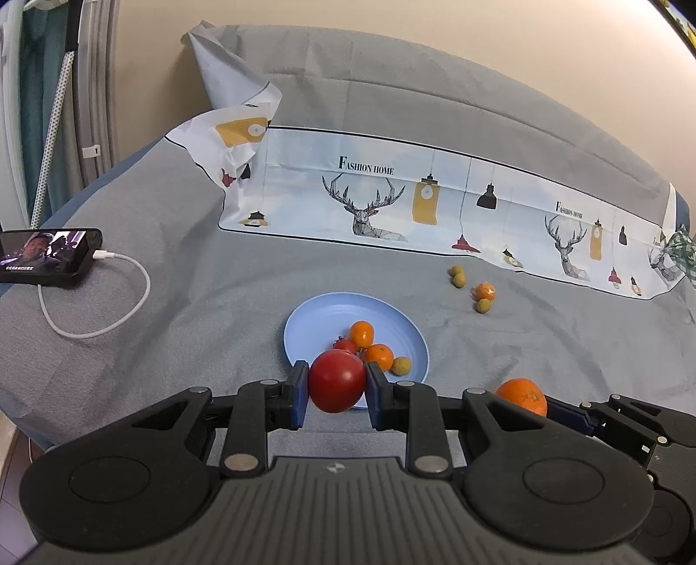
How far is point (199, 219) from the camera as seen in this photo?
0.440 m

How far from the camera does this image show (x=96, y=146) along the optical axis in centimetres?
55.9

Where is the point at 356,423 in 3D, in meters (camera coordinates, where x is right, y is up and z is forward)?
(0.020, -0.152, 0.350)

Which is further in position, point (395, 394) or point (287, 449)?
point (287, 449)

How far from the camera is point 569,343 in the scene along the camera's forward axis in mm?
517

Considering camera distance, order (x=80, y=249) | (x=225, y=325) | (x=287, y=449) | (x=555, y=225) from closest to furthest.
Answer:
(x=80, y=249), (x=287, y=449), (x=225, y=325), (x=555, y=225)

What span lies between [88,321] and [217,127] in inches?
18.74

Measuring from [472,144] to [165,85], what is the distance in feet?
2.761

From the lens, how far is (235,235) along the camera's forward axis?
22.87 inches

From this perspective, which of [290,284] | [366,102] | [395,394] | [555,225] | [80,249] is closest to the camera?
[395,394]

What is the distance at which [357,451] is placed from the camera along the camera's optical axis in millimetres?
322

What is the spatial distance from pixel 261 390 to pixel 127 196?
370 millimetres

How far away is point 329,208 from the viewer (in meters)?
0.708

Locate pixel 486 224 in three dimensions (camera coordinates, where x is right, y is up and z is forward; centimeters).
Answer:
(37.4, 16.9, 75.3)

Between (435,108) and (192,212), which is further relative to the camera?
(435,108)

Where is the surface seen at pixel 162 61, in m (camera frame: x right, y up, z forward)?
(-0.499, 0.647, 0.637)

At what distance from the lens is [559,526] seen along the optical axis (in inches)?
1.35

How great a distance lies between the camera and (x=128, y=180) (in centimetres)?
35.4

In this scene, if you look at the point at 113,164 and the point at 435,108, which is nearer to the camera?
the point at 435,108

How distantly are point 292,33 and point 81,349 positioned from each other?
0.701 metres

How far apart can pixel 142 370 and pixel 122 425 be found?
11.18 inches

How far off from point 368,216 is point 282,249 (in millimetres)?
234

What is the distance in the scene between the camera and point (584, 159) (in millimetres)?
676
